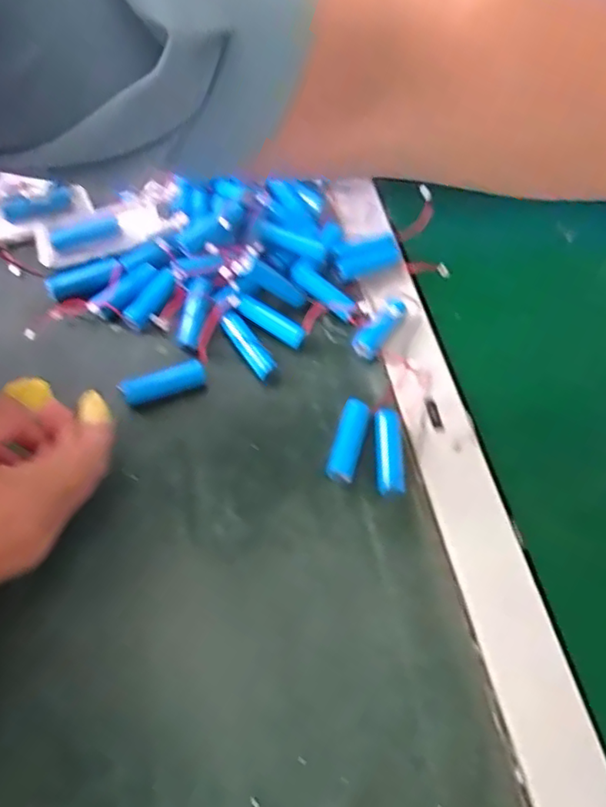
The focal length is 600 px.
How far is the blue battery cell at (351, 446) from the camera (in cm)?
35.8
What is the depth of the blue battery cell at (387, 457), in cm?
35.5
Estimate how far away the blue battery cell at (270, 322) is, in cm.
40.5
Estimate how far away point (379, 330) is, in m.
0.39
